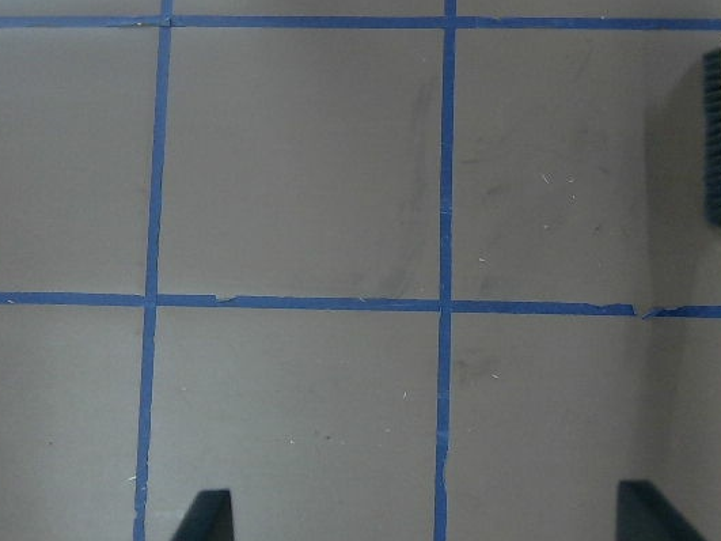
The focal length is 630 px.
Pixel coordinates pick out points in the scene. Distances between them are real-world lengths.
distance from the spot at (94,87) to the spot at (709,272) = 20.9 in
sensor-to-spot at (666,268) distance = 19.8 in
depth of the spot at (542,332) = 19.9 in
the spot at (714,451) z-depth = 19.4 in
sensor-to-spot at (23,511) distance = 20.4 in
